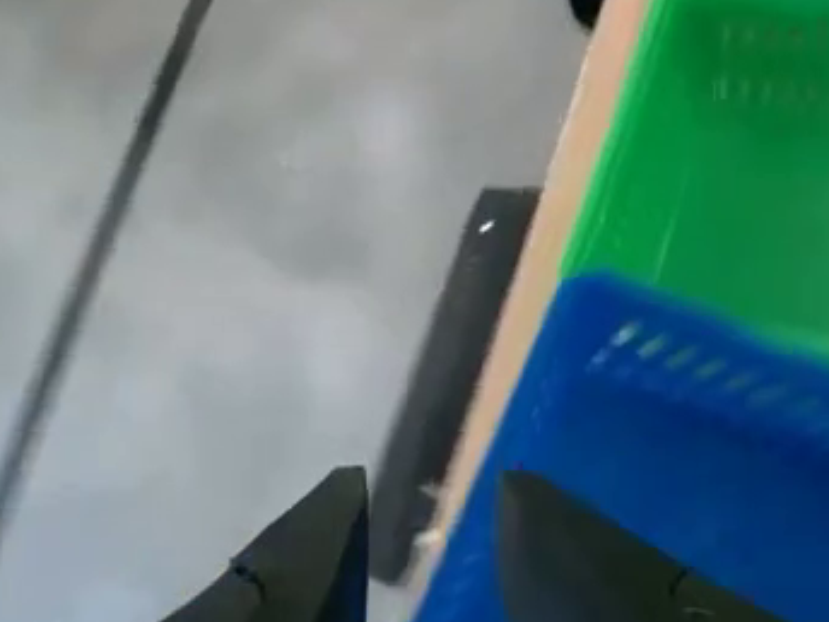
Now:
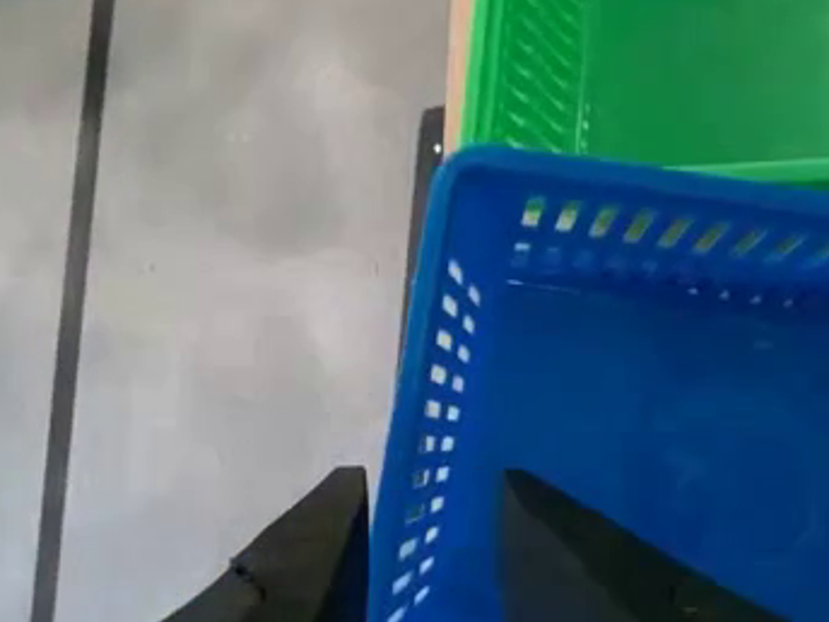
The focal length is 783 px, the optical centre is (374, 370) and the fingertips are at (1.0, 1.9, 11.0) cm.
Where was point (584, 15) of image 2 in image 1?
[685, 164]
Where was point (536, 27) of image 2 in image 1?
[647, 168]
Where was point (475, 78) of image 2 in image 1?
[592, 201]
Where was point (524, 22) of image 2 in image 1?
[639, 163]
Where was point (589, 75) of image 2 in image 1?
[679, 217]
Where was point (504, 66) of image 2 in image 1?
[617, 197]
